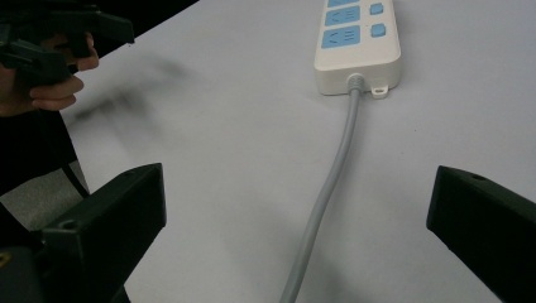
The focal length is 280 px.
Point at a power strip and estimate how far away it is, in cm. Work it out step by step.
Position in the image: (358, 46)
Opposite edges: (316, 49), (400, 49)
Apparent span = 400 - 316 = 84 px
Actual span ≈ 7.1 cm
Depth = focal length × actual span / apparent span = 280 × 7.1 / 84 = 23.7 cm
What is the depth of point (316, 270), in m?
0.159
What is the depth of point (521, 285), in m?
0.064
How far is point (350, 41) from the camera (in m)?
0.247
